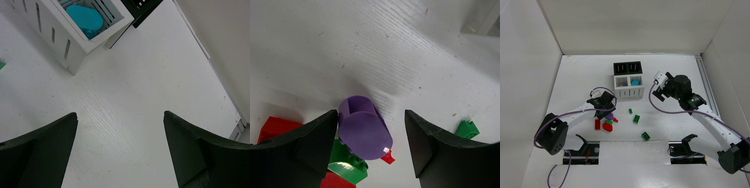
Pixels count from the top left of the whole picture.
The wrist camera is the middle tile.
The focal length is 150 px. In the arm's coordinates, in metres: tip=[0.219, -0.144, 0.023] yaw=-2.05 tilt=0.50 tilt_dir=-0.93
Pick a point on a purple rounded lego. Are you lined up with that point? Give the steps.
Purple rounded lego: pixel (363, 133)
Going straight down, the gripper lands at: (370, 112)
Gap right in the picture: about -0.010 m
Gap up in the picture: about -0.002 m
Picture right, in the arm's axes = (cos(yaw), sin(yaw)) = (cos(-2.05), sin(-2.05)) = (-0.461, -0.887)
Picture up, in the arm's axes = (-sin(yaw), cos(yaw)) = (0.887, -0.461)
Move = gap right * picture right + gap up * picture up = -0.010 * (-0.461, -0.887) + (-0.002) * (0.887, -0.461) = (0.003, 0.010) m
Goal = tip + move = (0.219, -0.144) + (0.003, 0.010) = (0.222, -0.134) m
Length of the move = sqrt(0.003^2 + 0.010^2) = 0.010 m
Lined up (within 0.02 m)? 0.010 < 0.02, so yes
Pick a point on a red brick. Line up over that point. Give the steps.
Red brick: pixel (273, 127)
Going straight down, the gripper lands at: (370, 112)
Gap right in the picture: about -0.085 m
Gap up in the picture: about 0.000 m
Picture right, in the arm's axes = (cos(yaw), sin(yaw)) = (cos(-2.05), sin(-2.05)) = (-0.461, -0.887)
Picture up, in the arm's axes = (-sin(yaw), cos(yaw)) = (0.887, -0.461)
Move = gap right * picture right + gap up * picture up = -0.085 * (-0.461, -0.887) + 0.000 * (0.887, -0.461) = (0.039, 0.075) m
Goal = tip + move = (0.219, -0.144) + (0.039, 0.075) = (0.258, -0.069) m
Length of the move = sqrt(0.039^2 + 0.075^2) = 0.085 m
Lined up before moving (within 0.02 m)? 0.085 >= 0.02, so no
